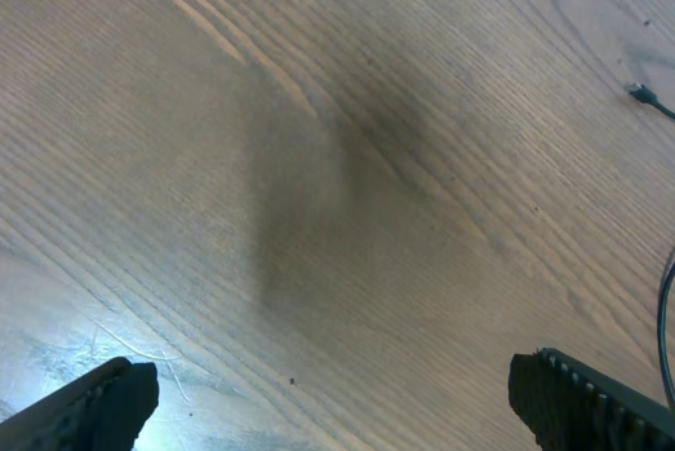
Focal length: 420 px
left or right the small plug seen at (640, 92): Right.
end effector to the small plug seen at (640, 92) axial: 32.5cm.
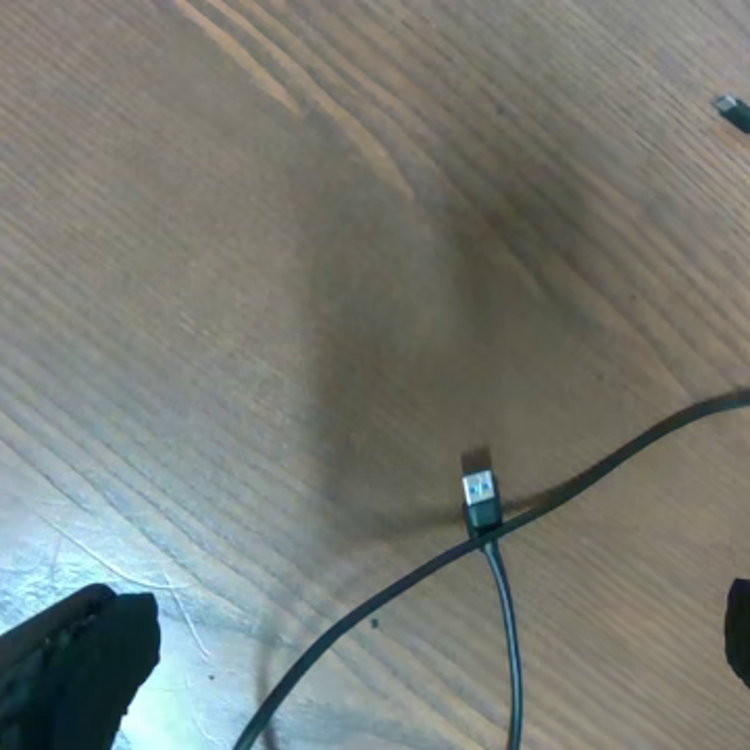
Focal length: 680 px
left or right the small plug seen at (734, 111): Right.
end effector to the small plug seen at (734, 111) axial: 30.7cm.
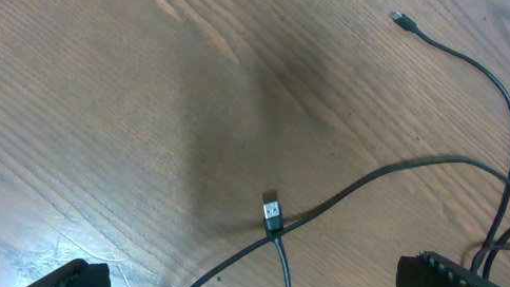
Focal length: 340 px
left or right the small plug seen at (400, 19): Right.
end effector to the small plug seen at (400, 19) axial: 30.7cm.
